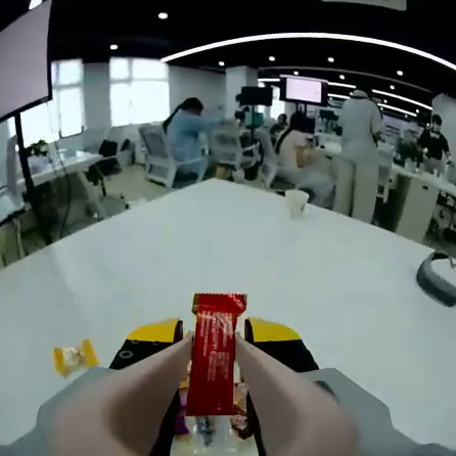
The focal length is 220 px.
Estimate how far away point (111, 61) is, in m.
3.51
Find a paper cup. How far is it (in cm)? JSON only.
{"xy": [297, 199], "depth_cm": 63.4}
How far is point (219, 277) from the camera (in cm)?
43.5
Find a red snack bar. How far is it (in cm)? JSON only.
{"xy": [217, 312], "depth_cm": 11.9}
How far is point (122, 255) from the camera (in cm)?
49.6
